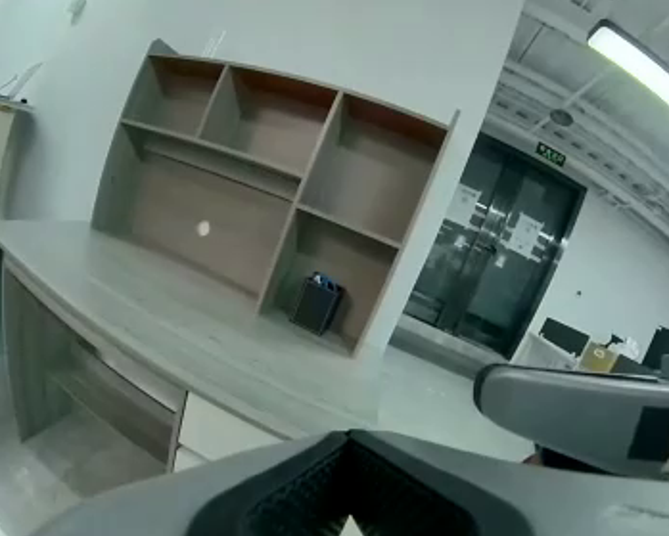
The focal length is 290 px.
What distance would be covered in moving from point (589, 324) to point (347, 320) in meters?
3.686

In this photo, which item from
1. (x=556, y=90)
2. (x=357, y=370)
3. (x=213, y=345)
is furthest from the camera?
(x=556, y=90)

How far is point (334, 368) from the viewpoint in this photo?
545 mm

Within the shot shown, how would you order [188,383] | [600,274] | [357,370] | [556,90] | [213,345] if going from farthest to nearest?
1. [600,274]
2. [556,90]
3. [357,370]
4. [213,345]
5. [188,383]

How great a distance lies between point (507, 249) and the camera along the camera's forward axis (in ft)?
9.974

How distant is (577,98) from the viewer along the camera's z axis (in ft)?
5.849

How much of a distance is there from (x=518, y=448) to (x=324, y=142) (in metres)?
2.450

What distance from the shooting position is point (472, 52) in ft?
2.164

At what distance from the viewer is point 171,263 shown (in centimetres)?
73.7

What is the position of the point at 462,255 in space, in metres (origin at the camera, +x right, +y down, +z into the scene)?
(1.457, -0.157, 3.144)

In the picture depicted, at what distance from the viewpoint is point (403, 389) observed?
6.914ft

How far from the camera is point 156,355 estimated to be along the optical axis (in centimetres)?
36.6

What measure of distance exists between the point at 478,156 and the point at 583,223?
1.481 m

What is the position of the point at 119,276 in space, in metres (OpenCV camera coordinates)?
(-0.459, 0.011, 0.540)

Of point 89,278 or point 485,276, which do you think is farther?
point 485,276

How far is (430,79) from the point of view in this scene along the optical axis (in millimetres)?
684

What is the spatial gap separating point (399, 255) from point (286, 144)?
43.6 cm

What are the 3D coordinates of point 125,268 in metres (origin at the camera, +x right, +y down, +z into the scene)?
(-0.482, -0.005, 0.587)

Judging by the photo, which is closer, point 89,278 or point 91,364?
point 89,278

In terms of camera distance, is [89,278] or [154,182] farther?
[154,182]

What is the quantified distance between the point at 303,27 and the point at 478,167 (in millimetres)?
2927

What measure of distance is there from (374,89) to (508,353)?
11.232ft

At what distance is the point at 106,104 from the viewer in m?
0.899
